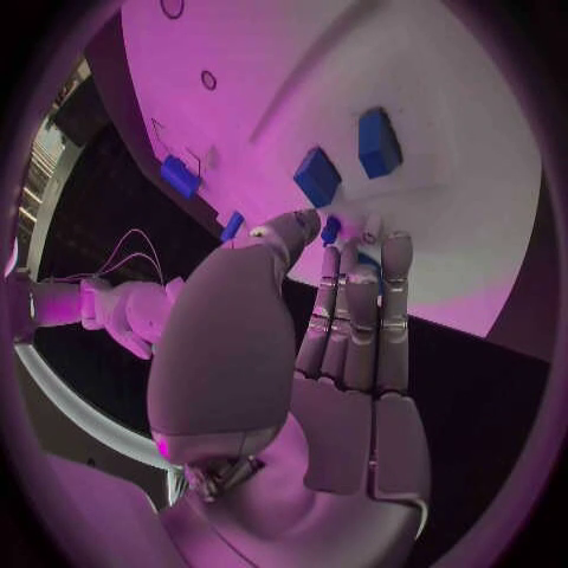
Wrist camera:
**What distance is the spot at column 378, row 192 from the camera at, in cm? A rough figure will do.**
7

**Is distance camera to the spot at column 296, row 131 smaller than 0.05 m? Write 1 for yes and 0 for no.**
0

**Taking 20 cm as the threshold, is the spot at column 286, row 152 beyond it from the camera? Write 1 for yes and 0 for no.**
0

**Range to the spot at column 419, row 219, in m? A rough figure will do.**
0.07

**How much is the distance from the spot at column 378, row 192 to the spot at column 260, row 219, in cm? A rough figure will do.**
14

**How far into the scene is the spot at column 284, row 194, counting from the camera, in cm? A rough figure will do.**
12

